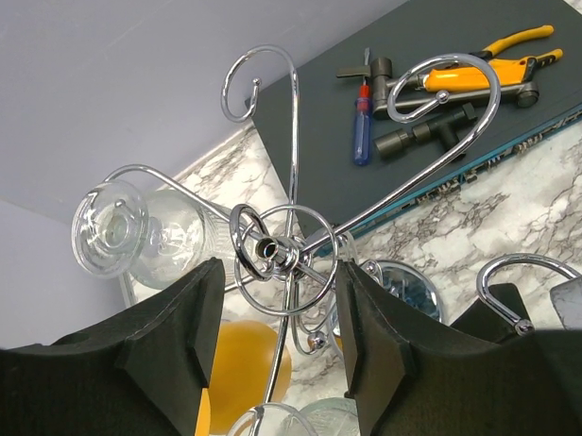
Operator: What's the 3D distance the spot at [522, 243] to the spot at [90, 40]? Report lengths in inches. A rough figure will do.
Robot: 23
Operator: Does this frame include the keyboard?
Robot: No
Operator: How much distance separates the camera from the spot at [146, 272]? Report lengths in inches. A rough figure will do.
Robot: 8
